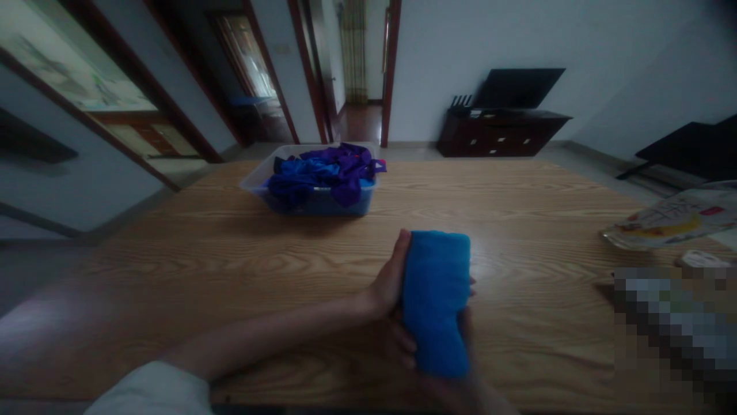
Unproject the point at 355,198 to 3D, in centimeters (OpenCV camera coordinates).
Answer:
(-1.9, -2.0, 35.8)

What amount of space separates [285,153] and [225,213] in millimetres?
283

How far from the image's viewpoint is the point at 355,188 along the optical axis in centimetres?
35.4

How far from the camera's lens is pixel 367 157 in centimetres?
49.9

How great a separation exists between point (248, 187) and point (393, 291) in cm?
38.5

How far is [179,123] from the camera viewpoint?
1903mm

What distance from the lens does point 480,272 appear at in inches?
13.47

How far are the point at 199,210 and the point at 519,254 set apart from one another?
2.625 feet

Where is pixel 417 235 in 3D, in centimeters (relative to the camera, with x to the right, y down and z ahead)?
(6.2, 4.5, 20.6)

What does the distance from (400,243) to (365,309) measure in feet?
0.337

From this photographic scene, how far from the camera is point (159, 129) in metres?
2.105

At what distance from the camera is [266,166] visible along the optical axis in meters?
0.467

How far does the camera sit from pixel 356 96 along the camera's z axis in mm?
4942

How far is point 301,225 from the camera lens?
45.3 centimetres

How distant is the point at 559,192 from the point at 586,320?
0.488m

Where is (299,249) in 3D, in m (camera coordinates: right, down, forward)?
(-0.145, 0.128, 0.397)

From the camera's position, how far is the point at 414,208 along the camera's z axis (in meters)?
0.504
